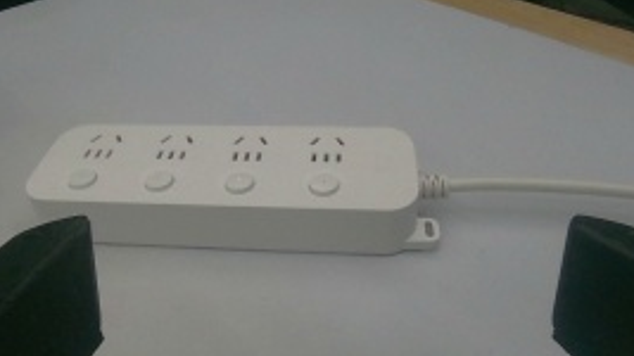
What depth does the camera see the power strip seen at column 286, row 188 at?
25.3 centimeters
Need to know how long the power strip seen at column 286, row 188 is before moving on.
19.9 centimeters
